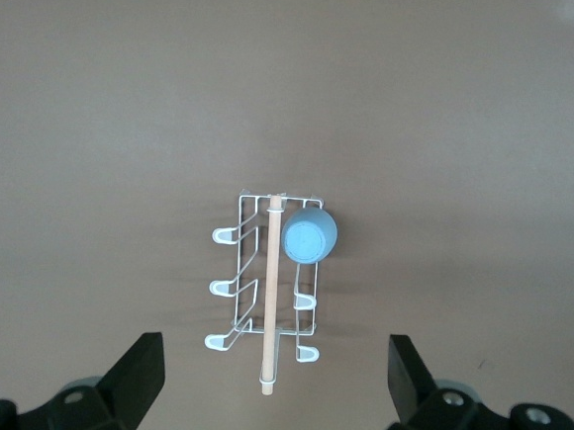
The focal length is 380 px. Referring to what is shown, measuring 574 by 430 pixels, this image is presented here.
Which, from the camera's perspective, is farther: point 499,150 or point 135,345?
point 499,150

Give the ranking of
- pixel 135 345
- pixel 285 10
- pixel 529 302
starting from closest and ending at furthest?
pixel 135 345
pixel 285 10
pixel 529 302

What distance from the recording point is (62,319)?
662 millimetres

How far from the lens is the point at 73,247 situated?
0.647 meters

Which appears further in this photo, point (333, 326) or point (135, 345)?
point (333, 326)

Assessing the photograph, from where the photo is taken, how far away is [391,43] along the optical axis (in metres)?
0.594

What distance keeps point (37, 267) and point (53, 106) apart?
26.8cm

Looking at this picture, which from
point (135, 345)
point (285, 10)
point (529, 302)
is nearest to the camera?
point (135, 345)

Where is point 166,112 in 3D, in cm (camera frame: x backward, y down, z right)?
(-61.7, -16.5, -19.2)

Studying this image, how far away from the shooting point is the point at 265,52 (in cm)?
60.2

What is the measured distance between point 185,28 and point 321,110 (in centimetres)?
24.8

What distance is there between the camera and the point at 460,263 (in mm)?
631

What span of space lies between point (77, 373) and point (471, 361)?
0.682m

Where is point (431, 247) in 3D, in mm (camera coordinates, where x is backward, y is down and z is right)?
(-629, 54, 241)

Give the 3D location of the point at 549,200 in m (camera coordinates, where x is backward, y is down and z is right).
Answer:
(-0.614, -0.024, 0.434)

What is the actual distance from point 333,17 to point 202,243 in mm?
417

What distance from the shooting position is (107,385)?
11.8cm

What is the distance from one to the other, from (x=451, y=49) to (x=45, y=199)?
0.700 meters

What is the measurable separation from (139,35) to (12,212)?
35.7 centimetres

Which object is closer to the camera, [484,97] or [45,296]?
[484,97]

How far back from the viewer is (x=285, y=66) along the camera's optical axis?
60.3cm

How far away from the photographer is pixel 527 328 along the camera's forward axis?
640 millimetres

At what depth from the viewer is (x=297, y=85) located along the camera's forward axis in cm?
60.6
